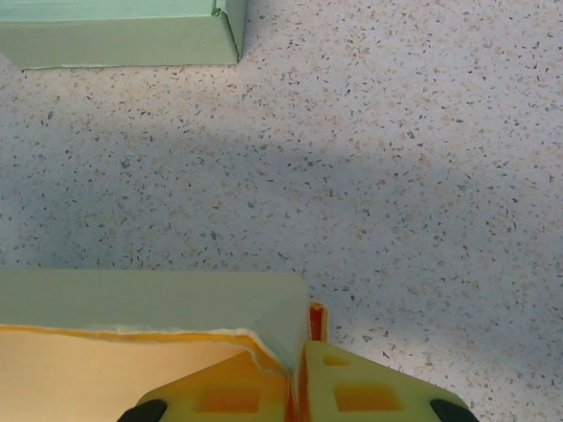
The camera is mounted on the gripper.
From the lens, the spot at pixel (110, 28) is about 20.9 cm away.
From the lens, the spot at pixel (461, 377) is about 17.6 cm away.
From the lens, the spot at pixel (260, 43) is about 23.7 cm away.
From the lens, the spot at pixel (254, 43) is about 23.7 cm away.
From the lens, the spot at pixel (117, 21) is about 20.4 cm away.
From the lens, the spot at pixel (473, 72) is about 21.6 cm away.
